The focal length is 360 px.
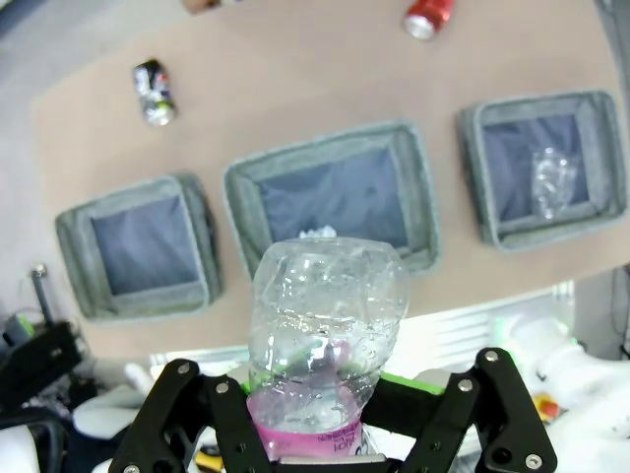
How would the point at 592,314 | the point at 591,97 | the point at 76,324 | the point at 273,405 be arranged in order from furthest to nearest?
1. the point at 76,324
2. the point at 592,314
3. the point at 591,97
4. the point at 273,405

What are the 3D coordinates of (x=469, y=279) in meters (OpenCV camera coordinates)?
(0.268, 0.054, 0.575)

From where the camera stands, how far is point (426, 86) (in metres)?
0.514

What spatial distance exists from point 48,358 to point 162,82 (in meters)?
1.622

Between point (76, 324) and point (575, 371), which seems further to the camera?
point (76, 324)

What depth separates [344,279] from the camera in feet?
0.353

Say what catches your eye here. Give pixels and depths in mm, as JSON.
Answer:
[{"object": "bottle", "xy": [324, 326], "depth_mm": 100}]

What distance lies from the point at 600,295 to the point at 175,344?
188.9 centimetres

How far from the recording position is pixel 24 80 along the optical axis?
148.8cm

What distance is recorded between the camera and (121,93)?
1.833ft

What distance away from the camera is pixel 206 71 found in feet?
1.769

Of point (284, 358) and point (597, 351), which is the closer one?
point (284, 358)

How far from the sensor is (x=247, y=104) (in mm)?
547

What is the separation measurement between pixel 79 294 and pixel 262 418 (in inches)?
25.50

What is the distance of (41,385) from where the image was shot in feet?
4.213

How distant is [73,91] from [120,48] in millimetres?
136

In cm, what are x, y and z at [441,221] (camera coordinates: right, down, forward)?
(21.0, -4.3, 55.9)

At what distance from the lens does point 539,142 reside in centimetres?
50.4
